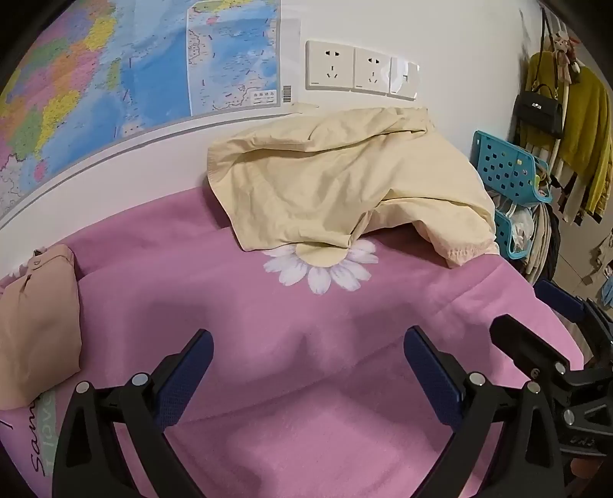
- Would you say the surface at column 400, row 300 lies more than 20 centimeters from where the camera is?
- yes
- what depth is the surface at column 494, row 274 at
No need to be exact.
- ~27 centimeters
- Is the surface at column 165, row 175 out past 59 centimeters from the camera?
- no
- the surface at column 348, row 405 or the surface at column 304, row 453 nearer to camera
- the surface at column 304, row 453
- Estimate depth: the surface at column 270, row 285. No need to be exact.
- ~25 centimeters
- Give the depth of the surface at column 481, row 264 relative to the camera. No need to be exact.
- ~28 centimeters
